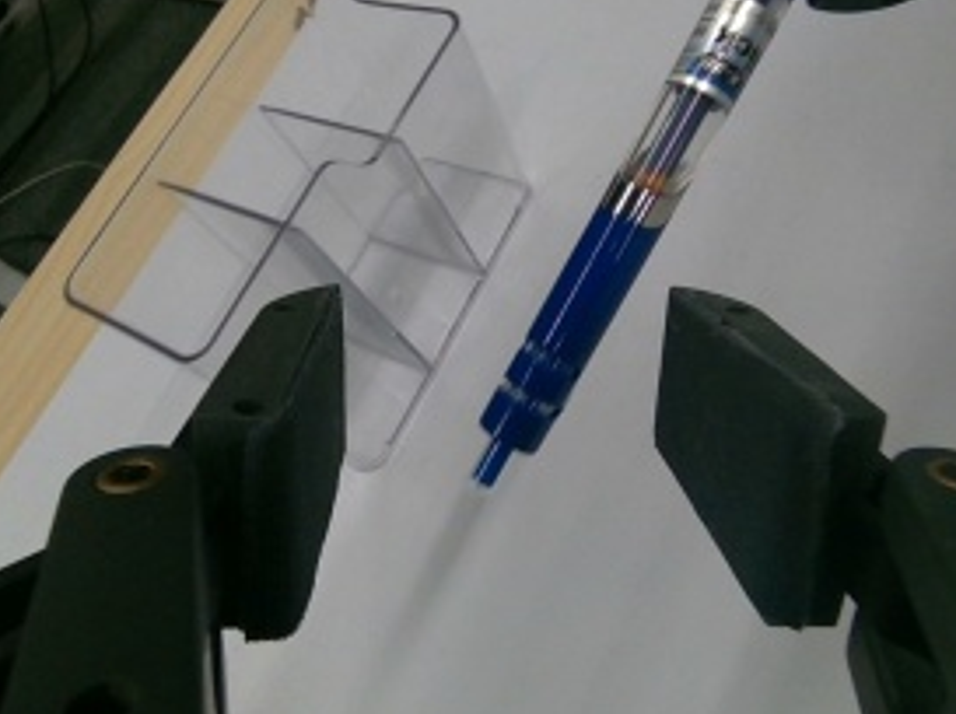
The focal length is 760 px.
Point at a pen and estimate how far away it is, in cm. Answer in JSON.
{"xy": [621, 218], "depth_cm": 12.5}
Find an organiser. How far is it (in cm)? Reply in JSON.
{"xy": [323, 197], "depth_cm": 20.0}
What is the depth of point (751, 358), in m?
0.086
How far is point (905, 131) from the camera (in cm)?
25.4
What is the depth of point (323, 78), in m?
0.261
